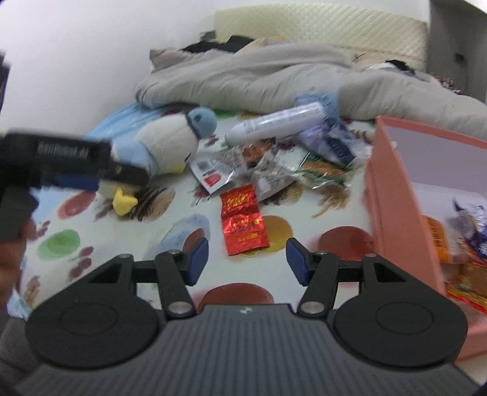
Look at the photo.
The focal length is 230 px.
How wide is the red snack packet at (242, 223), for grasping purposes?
My estimate is 2.1 in.
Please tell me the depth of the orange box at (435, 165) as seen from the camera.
I'd say 11.9 in.
